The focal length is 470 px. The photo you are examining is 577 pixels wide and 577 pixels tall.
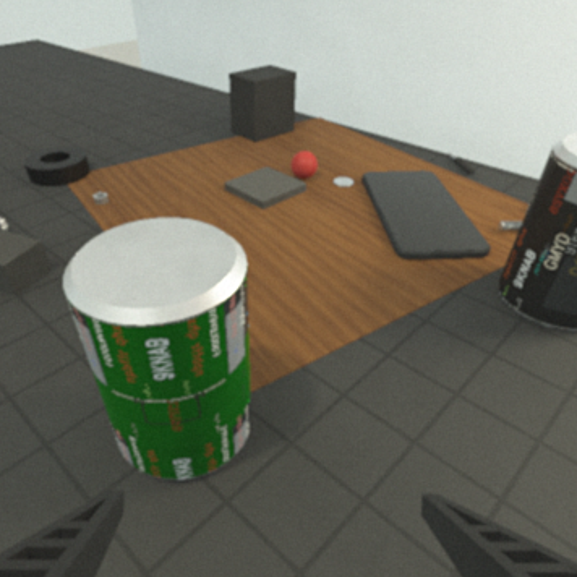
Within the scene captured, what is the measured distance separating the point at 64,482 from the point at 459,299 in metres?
0.287

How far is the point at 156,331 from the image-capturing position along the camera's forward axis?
16.2 cm

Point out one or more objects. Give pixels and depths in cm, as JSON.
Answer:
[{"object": "phone", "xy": [422, 216], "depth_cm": 43.6}, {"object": "coin", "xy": [342, 182], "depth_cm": 50.6}, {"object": "ball", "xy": [303, 164], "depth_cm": 49.6}, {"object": "can", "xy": [167, 341], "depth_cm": 16.6}, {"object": "tile", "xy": [264, 187], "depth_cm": 47.9}]

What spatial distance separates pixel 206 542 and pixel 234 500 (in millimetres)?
23

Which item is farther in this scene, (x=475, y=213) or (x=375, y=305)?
(x=475, y=213)

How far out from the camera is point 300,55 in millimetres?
1010

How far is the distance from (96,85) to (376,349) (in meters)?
0.749

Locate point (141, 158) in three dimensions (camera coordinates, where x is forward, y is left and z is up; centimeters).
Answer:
(55.8, 17.5, 15.4)

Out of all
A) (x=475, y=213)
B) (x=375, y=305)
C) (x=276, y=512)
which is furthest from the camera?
(x=475, y=213)

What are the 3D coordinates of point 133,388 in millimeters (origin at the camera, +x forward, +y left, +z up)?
(181, 62, -40)

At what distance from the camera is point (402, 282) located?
0.367m

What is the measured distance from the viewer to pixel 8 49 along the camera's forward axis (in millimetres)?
1046

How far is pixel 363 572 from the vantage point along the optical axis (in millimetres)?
195

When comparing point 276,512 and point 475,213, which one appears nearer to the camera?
point 276,512

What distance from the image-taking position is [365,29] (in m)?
0.895

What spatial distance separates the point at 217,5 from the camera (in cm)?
110.0

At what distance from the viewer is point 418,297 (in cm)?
35.3

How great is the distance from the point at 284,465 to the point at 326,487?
24 millimetres
